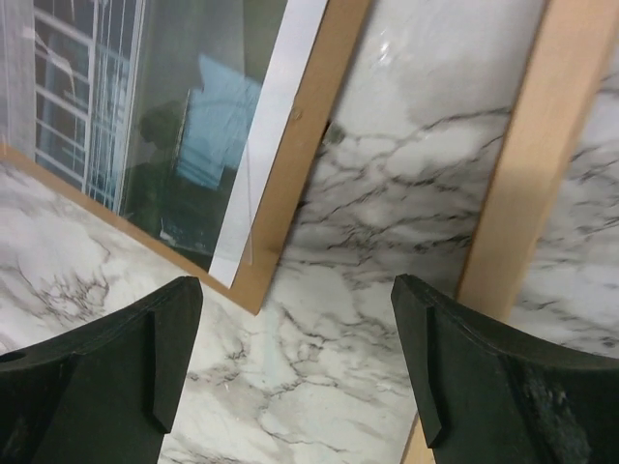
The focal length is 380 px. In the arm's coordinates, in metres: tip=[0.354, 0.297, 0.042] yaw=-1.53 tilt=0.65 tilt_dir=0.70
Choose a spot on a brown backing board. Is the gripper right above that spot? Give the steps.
Brown backing board: at (574, 43)
Going straight down, the gripper lands at: (320, 260)
Error right in the image ≈ 0.078 m
Error up in the image ≈ 0.084 m
Image right, in the arm's axes = (cos(yaw), sin(yaw)) = (cos(-1.53), sin(-1.53)) = (0.041, -0.999)
Image up, in the arm's axes = (-sin(yaw), cos(yaw)) = (0.999, 0.041)
Move = error right × image right + error up × image up = 0.078 × (0.041, -0.999) + 0.084 × (0.999, 0.041) = (0.087, -0.074) m
Target = tip + move = (0.354, 0.297) + (0.087, -0.074) = (0.441, 0.223) m
Distance to move = √(0.087² + (-0.074)²) = 0.114 m
Lined up (within 0.02 m)? 0.114 ≥ 0.02, so no
